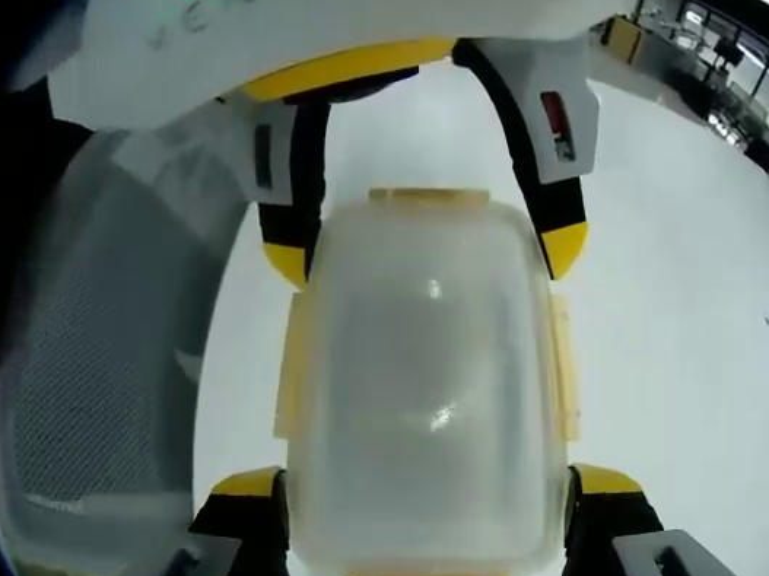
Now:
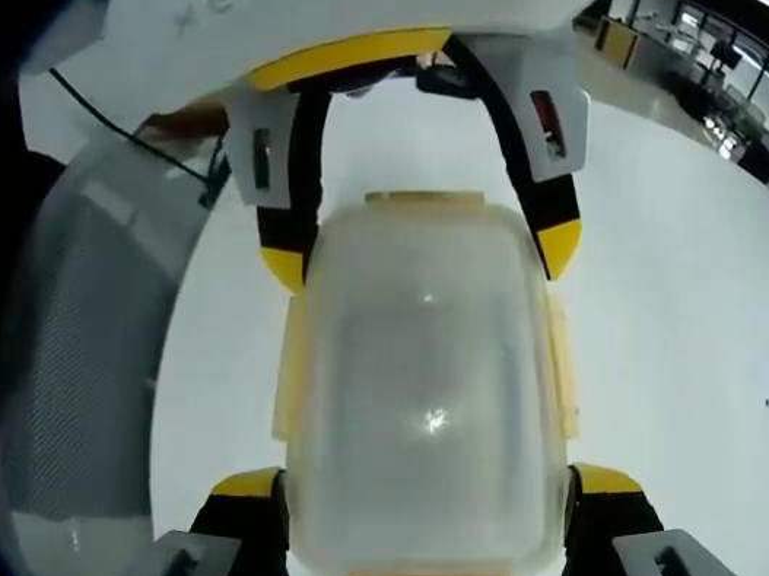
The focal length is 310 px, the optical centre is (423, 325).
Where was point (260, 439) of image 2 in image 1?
hidden
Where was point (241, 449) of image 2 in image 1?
hidden
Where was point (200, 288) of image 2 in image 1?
hidden
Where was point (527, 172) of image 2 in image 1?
on the gripper
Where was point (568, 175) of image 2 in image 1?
on the gripper
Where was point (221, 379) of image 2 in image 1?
hidden
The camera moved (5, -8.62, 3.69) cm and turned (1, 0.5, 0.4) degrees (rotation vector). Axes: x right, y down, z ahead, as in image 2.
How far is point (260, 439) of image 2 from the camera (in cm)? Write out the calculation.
Match in image 1: hidden, so can't triangulate
Depth by eye ≈ 16.9 cm
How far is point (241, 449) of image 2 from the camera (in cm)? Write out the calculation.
Match in image 1: hidden, so can't triangulate
Depth by eye ≈ 16.6 cm
